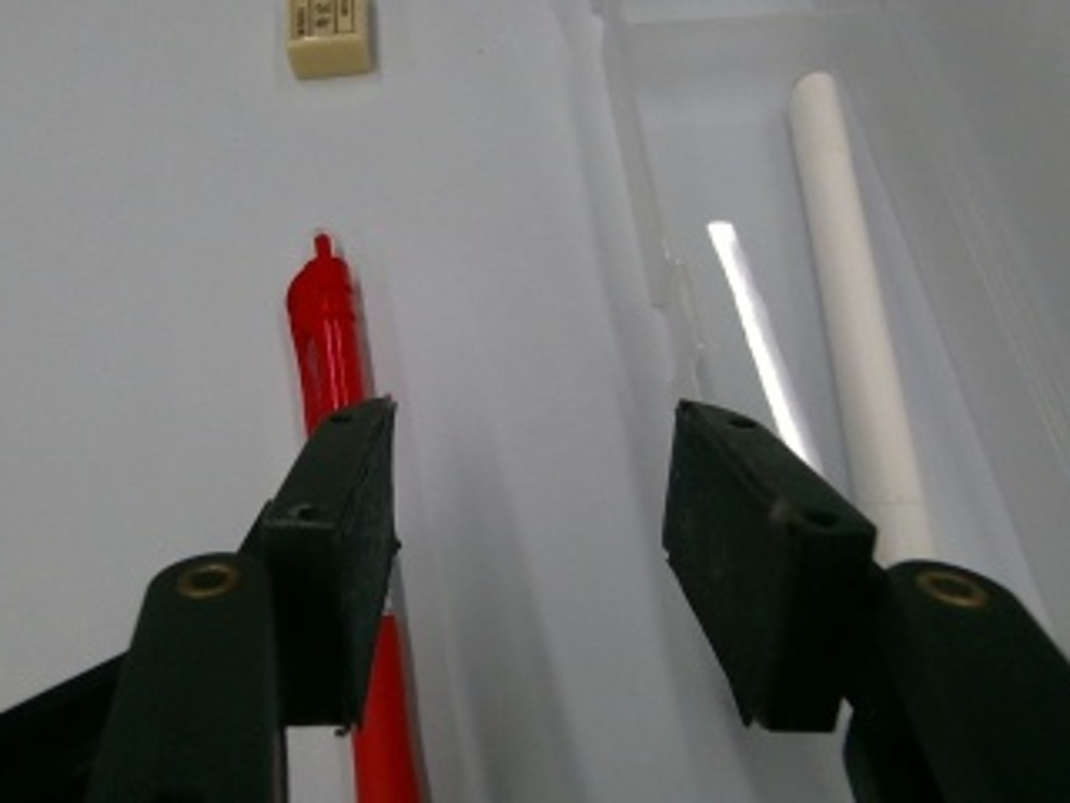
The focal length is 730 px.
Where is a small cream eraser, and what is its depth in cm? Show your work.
Pixel: (329, 35)
Opposite edges: (289, 40), (369, 40)
Apparent size = 369 − 289 = 80 px
Actual size ≈ 2.2 cm
Depth = focal length × actual size / apparent size = 730 × 2.2 / 80 = 20.1 cm
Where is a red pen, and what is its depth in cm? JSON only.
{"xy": [322, 289], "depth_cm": 17.3}
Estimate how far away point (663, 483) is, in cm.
16.2
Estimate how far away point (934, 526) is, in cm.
15.6
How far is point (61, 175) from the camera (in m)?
0.20
